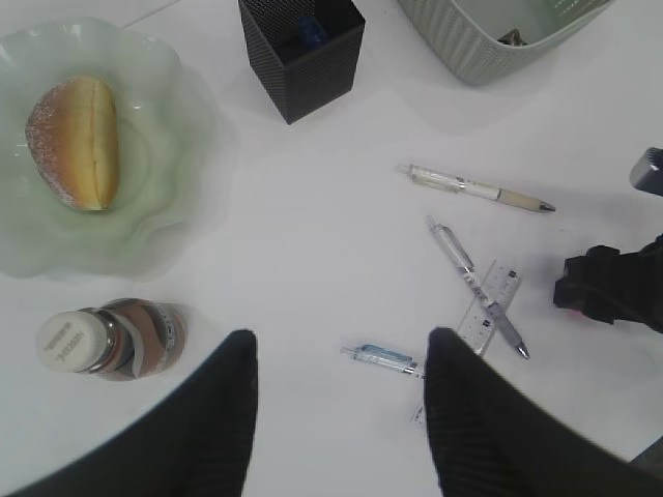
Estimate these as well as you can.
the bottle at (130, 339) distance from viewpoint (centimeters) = 32
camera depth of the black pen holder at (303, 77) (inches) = 16
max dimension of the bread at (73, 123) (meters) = 0.11
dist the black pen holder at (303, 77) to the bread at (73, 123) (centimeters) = 18
